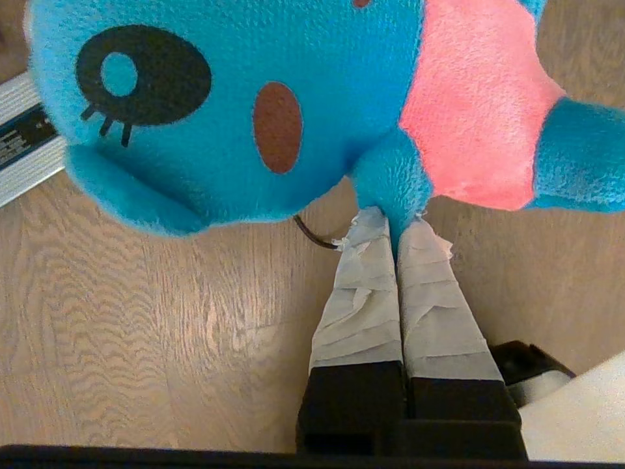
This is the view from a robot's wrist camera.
How much more distant than the spot at x=174, y=374 is the spot at x=568, y=364?
(A) 53.8cm
(B) 30.2cm
B
From the camera, how far is the spot at x=40, y=312?
(A) 44.2cm
(B) 64.9cm
B
How much distance separates the camera from the spot at x=105, y=426?
(A) 73.9cm
(B) 47.2cm
A
Depth of the spot at x=202, y=416 from the viewer?
(A) 55.1cm
(B) 78.8cm
B
Say whether the spot at x=501, y=342 sits closer to the lens than the spot at x=63, y=375 does.
(A) No
(B) Yes
A
